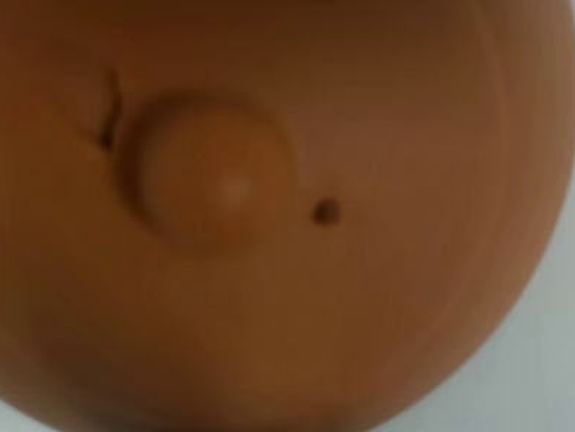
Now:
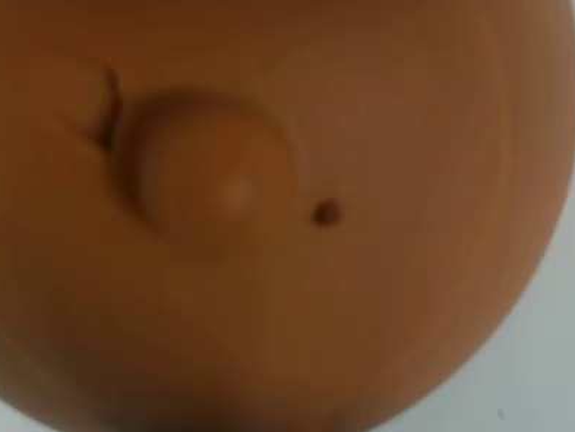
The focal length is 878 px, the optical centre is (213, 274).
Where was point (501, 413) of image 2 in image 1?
out of view
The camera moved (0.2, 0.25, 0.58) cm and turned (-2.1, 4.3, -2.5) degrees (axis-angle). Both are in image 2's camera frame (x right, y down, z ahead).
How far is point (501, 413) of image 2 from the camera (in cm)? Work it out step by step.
Match in image 1: out of view, so can't triangulate
Depth by eye ≈ 41.6 cm
